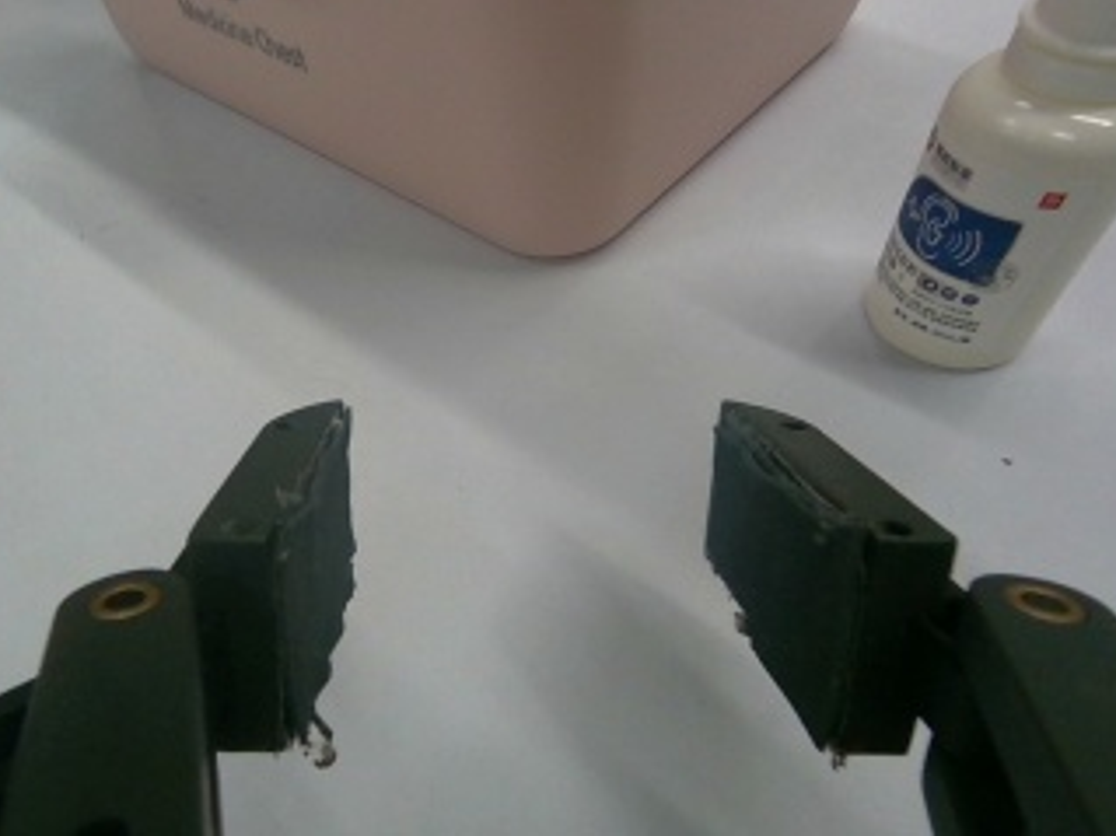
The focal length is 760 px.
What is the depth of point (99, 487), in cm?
15.9
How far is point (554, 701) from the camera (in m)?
0.122
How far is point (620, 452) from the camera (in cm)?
14.8
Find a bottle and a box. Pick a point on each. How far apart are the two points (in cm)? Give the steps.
Bottle: at (1009, 208), depth ≈ 12.0 cm
Box: at (498, 103), depth ≈ 14.7 cm
Offset across the image ≈ 8.5 cm
Depth offset = 14.7 - 12.0 = 2.7 cm
Total distance = √(offset across the image² + depth offset²) = √(8.5² + 2.7²) = 8.9 cm
